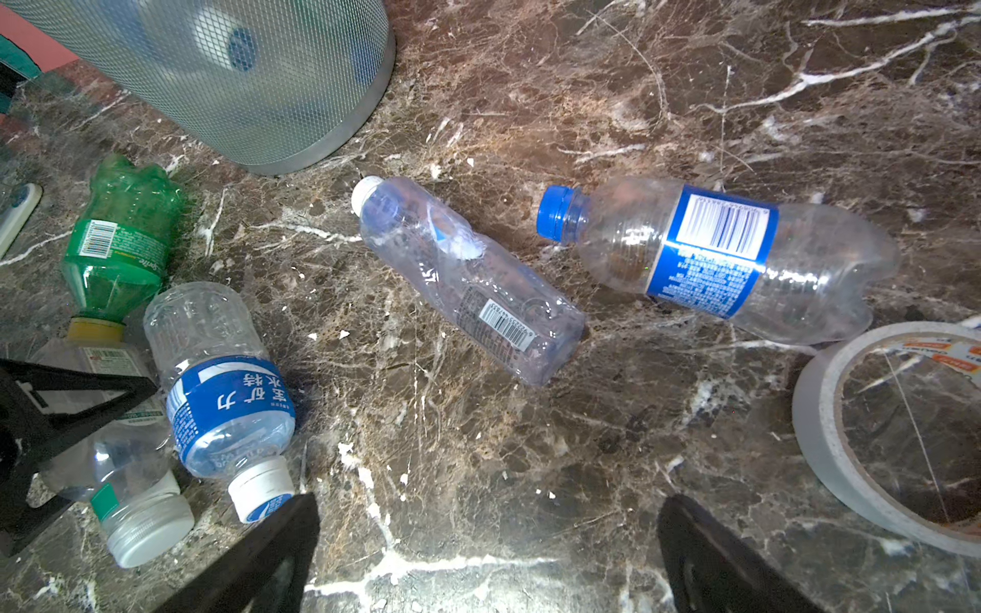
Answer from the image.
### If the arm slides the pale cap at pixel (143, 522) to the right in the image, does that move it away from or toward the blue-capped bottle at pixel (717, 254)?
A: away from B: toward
B

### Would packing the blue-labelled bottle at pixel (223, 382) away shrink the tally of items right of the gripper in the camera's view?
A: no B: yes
A

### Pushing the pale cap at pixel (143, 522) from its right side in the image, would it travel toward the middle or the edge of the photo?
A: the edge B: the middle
A

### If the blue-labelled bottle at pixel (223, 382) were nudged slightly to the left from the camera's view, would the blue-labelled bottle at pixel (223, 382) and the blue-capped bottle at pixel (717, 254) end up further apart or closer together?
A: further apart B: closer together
A

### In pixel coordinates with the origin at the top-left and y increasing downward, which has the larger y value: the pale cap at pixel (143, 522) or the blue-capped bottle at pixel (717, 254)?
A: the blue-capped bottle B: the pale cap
B

